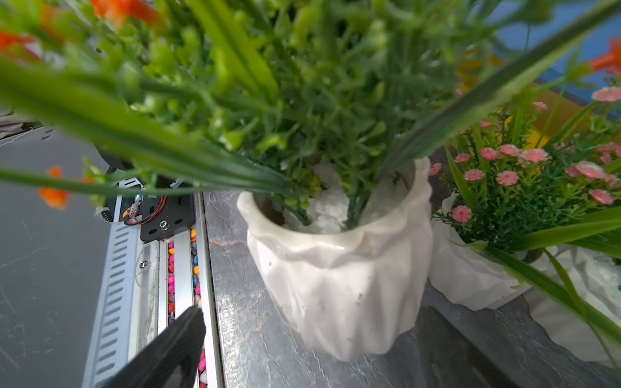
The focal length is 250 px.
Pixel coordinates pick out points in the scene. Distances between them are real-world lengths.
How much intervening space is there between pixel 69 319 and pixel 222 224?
7.56 inches

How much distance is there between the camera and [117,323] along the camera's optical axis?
11.20 inches

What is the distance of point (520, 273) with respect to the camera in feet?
0.572

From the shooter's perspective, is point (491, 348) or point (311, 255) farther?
point (491, 348)

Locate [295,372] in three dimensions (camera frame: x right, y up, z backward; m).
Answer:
(-0.014, -0.154, -0.240)

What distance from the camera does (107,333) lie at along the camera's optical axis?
0.280 meters

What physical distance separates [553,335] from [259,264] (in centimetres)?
27.9

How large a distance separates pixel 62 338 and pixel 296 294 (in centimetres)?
34.3

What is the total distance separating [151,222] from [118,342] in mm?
137

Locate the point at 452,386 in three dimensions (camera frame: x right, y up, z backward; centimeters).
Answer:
(4.4, -5.5, -8.1)

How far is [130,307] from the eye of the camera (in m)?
0.292

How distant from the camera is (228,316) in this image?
27.5 centimetres

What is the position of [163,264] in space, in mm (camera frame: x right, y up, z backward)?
(-187, -83, -319)

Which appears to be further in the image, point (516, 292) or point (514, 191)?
point (516, 292)

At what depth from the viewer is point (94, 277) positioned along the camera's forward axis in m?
0.319

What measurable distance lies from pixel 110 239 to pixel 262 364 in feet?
0.888

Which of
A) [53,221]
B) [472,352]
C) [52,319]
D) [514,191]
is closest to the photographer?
[472,352]

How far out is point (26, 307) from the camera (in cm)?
30.7

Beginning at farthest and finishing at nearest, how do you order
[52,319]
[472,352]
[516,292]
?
[52,319]
[516,292]
[472,352]

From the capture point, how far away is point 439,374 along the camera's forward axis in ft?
0.278

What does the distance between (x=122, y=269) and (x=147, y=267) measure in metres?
0.035

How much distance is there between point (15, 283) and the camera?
327 millimetres

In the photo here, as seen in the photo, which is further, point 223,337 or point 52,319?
point 52,319
